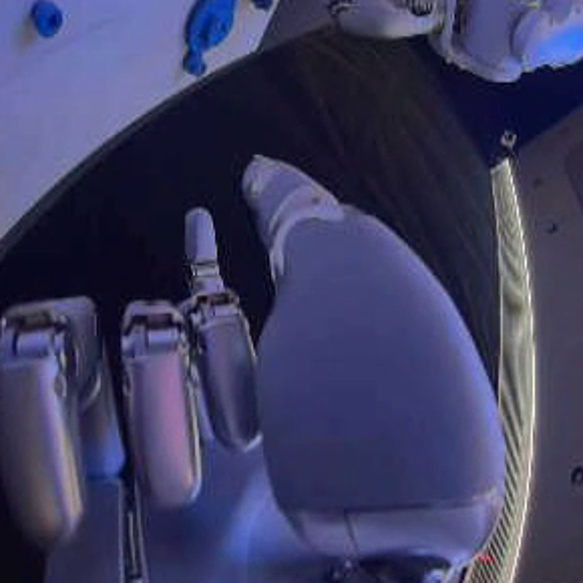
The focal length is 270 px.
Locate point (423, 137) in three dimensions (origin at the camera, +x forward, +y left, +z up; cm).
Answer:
(142.2, -80.0, 72.5)

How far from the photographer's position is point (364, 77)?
1224mm

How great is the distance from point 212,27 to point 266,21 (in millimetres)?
153

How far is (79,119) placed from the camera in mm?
151

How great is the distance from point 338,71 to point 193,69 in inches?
44.39

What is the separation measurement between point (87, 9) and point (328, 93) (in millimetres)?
1074

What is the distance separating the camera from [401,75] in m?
1.533

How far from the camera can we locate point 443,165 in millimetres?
1490

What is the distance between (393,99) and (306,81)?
2.300ft

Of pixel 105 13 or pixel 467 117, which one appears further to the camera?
pixel 467 117

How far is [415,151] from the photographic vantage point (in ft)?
4.284

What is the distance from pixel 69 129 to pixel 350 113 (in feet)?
3.660

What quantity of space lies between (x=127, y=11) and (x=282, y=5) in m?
0.266

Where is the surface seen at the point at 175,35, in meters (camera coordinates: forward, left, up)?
(0.183, 0.100, 0.181)

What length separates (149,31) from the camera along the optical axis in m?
0.153

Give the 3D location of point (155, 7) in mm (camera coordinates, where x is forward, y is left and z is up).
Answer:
(139, 97, 167)

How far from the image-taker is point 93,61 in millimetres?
126

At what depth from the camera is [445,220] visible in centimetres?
130.8

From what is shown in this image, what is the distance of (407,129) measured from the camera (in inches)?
52.14
